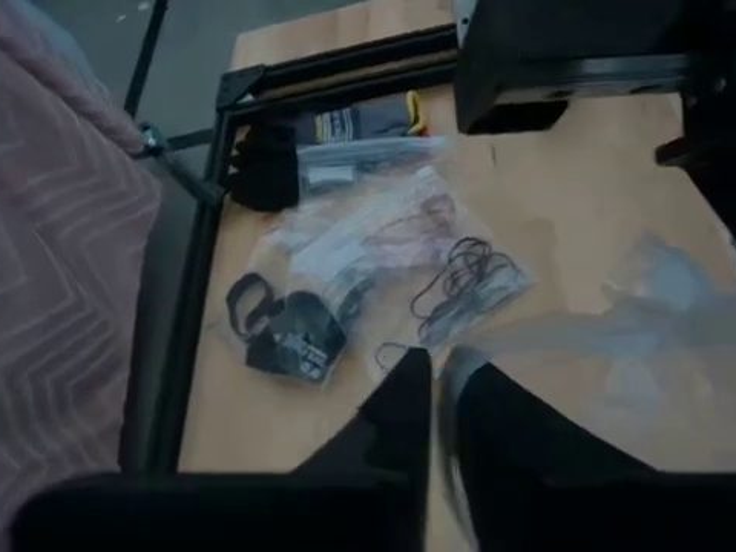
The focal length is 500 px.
| point (367, 327) farther than point (600, 402) by (cm) | 7.5 |
| estimated depth of point (647, 354) (cm) | 36.2 |
| estimated 3D distance, point (169, 132) to point (715, 262) (cm) | 190.9 |
| line length point (600, 402) to point (647, 354) (cm) | 5.2 |
| which farther point (678, 155) or point (618, 195) | point (618, 195) |
| distance from camera to point (715, 262) (cm) | 37.6 |
| 3D dist point (618, 195) to point (678, 155) (cm) | 33.3 |
| depth at point (169, 132) (cm) | 190.4 |
